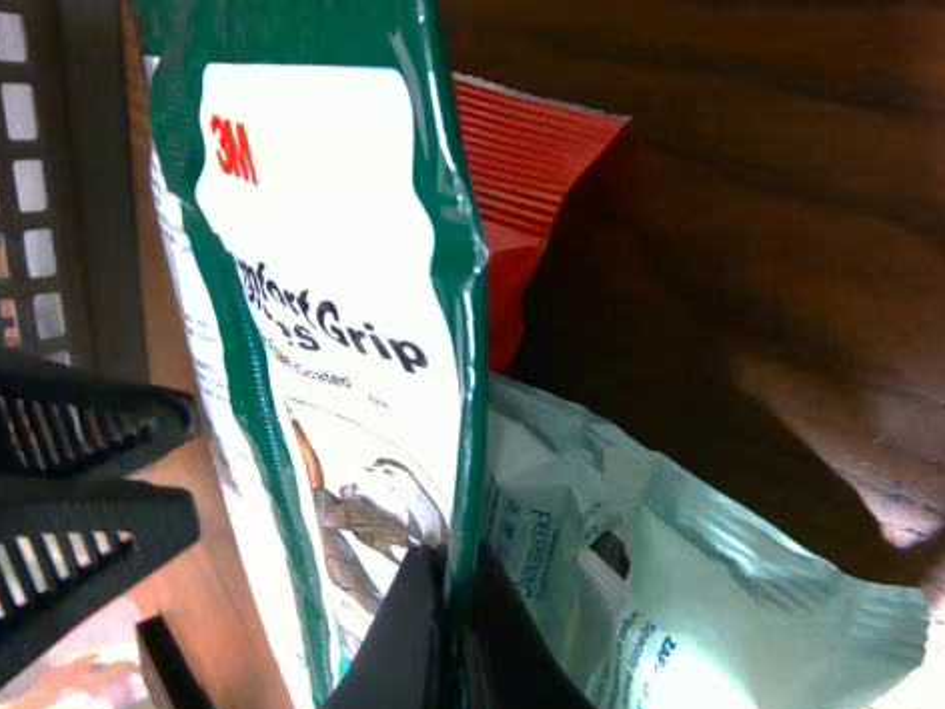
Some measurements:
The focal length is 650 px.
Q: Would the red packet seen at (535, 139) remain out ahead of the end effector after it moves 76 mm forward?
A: no
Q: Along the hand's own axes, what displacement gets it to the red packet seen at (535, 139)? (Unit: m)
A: 0.018 m right, 0.058 m up, 0.053 m forward.
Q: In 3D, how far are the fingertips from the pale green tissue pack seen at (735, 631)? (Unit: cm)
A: roughly 4.3 cm
